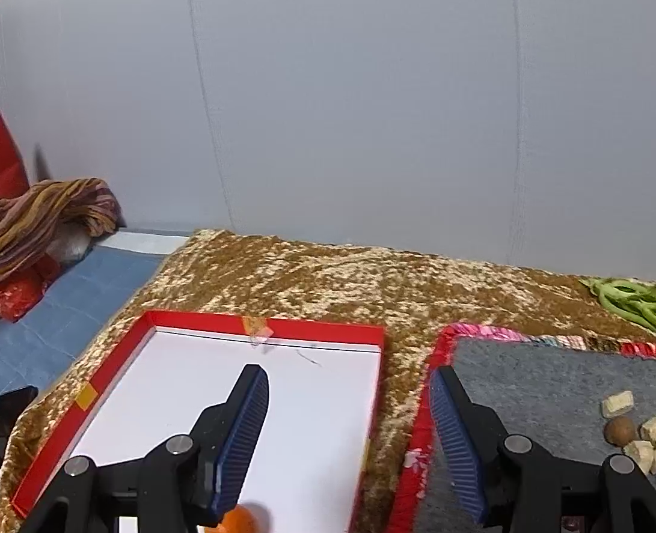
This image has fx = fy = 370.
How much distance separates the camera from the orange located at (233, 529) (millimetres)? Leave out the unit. 167
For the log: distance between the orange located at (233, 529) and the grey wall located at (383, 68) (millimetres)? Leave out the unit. 416
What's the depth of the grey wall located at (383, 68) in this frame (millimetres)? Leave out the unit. 349
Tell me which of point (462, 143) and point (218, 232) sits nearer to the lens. point (462, 143)
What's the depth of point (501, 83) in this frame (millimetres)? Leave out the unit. 311
